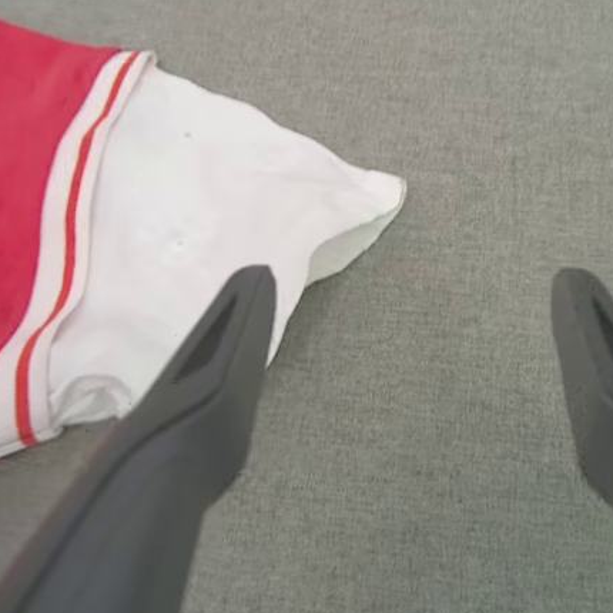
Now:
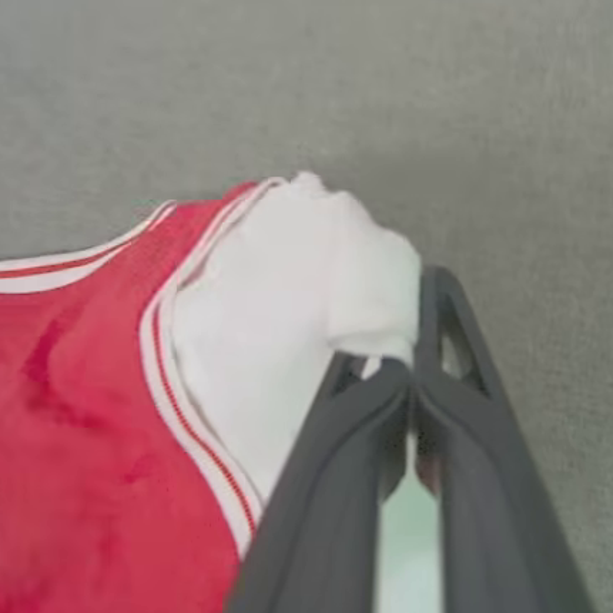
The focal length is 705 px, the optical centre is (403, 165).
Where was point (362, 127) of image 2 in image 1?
out of view
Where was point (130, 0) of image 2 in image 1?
out of view
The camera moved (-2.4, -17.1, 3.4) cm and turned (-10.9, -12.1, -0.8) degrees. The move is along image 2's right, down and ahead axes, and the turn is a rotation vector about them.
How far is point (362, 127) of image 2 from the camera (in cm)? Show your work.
Same point in image 1: out of view, so can't triangulate
Depth: about 30.6 cm
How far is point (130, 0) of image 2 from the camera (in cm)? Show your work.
Same point in image 1: out of view, so can't triangulate
Depth: about 39.0 cm
